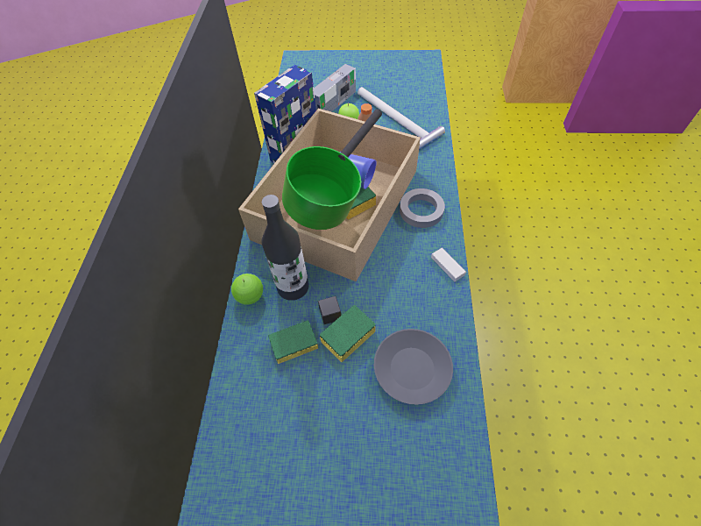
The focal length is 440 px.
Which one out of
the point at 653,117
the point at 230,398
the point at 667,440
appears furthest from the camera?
the point at 653,117

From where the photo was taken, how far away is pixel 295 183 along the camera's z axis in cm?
106.8

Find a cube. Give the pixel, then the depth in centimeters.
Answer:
(329,309), 96.5 centimeters

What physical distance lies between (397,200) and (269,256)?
41.7 cm

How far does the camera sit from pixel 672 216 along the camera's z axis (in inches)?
77.34

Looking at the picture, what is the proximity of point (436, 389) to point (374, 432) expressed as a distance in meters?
0.150

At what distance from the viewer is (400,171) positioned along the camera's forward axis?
1083 mm

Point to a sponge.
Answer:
(348,333)

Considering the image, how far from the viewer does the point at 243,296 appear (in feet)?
3.214

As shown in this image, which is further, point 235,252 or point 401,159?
point 235,252

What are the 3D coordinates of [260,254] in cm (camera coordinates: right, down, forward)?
(-22.4, -2.1, 110.4)

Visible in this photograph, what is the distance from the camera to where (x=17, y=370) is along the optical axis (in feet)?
5.426

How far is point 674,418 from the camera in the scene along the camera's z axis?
4.889 feet

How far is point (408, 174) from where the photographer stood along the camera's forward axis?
3.857 feet

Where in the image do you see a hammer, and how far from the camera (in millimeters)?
(403, 119), 1337 millimeters

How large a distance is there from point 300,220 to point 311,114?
0.388 meters

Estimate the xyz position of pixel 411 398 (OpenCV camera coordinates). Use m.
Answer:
(0.121, 0.268, 0.878)

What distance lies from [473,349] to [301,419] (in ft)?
1.272

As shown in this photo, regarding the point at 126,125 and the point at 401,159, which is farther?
the point at 126,125

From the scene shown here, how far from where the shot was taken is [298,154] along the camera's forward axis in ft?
3.300
